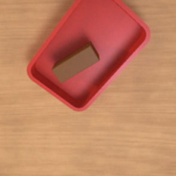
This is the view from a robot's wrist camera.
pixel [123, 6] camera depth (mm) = 306
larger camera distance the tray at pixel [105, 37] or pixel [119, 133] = pixel [119, 133]
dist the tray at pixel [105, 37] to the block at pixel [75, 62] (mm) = 64
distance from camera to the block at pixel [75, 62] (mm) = 327
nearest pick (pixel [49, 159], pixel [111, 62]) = pixel [111, 62]
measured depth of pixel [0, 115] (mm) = 407
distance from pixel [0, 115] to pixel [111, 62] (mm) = 216
